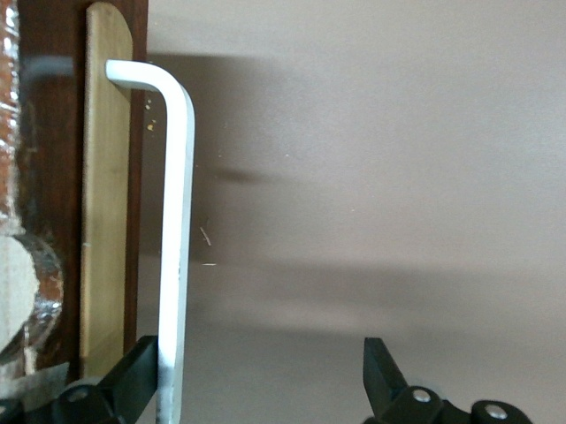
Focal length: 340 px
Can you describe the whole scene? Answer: On the left, a white bar with a bent top is fixed to a light wooden strip set against dark brown wood, and a pale rounded shape with a shiny brown edge sits at the far left. Two black gripper fingers with visible screws reach in from the bottom edge. The rest of the view is a plain grey-beige surface with soft shadows and a few small light specks.
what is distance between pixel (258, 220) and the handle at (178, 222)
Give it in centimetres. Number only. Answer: 14.8
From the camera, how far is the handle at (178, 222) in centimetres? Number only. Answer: 13.4
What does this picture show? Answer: It shows a white, bent bar-style handle on a wooden piece at the left, with the black fingers of a gripper at the bottom and a plain greyish surface behind.
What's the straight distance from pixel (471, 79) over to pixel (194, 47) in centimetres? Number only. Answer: 21.7
